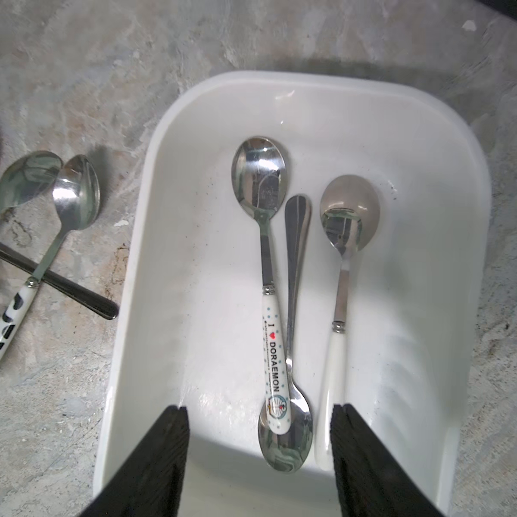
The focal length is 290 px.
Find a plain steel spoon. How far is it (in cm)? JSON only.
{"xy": [296, 268], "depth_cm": 19.7}
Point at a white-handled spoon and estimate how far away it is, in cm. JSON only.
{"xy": [340, 313], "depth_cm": 19.0}
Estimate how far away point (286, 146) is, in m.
0.197
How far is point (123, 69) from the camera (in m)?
0.218
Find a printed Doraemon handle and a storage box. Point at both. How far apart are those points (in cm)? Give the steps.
Printed Doraemon handle: pixel (270, 322), depth: about 19.4 cm
Storage box: pixel (173, 268), depth: about 19.3 cm
Offset across the image: about 7.3 cm
Depth offset = 19.4 - 19.3 = 0.1 cm
Straight-line distance = sqrt(offset across the image^2 + depth offset^2) = sqrt(7.3^2 + 0.1^2) = 7.3 cm
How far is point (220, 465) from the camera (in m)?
0.199
